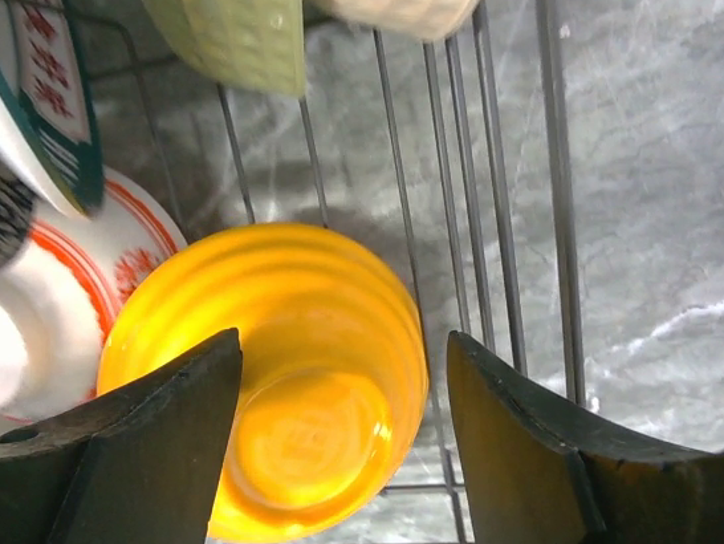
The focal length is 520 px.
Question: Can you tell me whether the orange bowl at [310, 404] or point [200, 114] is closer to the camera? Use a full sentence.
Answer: Of the orange bowl at [310, 404] and point [200, 114], the lower depth value goes to the orange bowl at [310, 404].

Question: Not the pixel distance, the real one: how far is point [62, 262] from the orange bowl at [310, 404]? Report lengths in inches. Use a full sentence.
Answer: The segment joining point [62, 262] and the orange bowl at [310, 404] has a length of 4 inches.

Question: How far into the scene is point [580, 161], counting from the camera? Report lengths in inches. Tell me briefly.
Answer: The z-distance from the camera to point [580, 161] is 8 inches.

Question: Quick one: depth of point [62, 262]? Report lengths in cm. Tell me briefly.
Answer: Point [62, 262] appears at a camera distance of 17 centimeters.

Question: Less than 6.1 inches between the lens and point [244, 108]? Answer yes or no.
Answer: no

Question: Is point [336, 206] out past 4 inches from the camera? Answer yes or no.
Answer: yes

